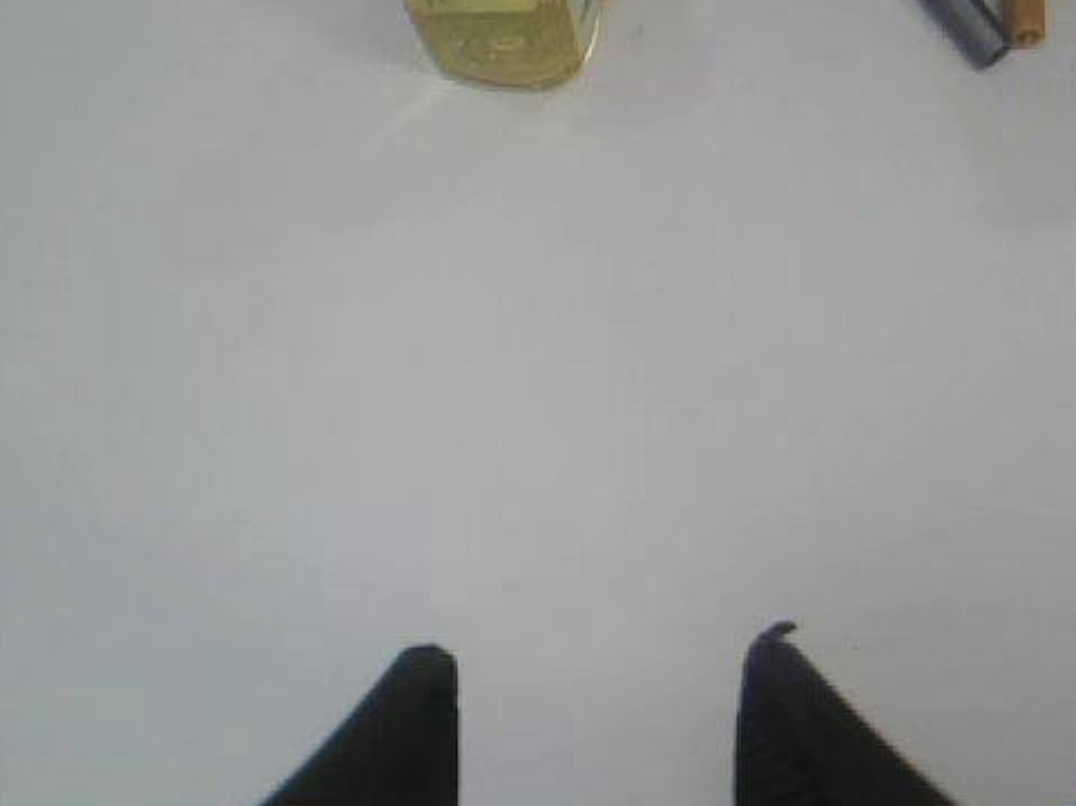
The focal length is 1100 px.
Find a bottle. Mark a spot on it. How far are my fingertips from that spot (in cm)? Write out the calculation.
Where the fingertips would meet: at (595, 723), depth ≈ 12.0 cm
Bottle: at (496, 3), depth ≈ 34.9 cm
Ahead = object depth - fingertip depth = 34.9 - 12.0 = 22.9 cm
Right of the fingertips ≈ -2.7 cm
Down from the fingertips ≈ -16.8 cm
Straight-line distance = sqrt(ahead^2 + right^2 + down^2) = sqrt(22.9^2 + (-2.7)^2 + (-16.8)^2) = 28.5 cm
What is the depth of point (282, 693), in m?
0.363
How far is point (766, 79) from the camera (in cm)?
38.2
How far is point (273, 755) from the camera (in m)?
0.360
